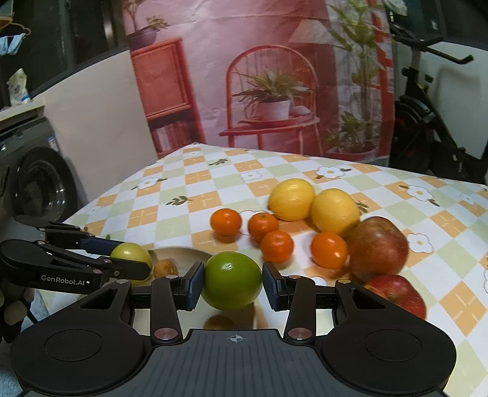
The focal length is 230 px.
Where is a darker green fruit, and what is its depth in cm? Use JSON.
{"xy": [233, 279], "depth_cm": 13.2}
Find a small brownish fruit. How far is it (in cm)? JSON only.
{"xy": [165, 269], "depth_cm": 22.4}
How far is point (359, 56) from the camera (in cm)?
77.3
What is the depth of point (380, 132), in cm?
100.2
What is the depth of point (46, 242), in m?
0.153
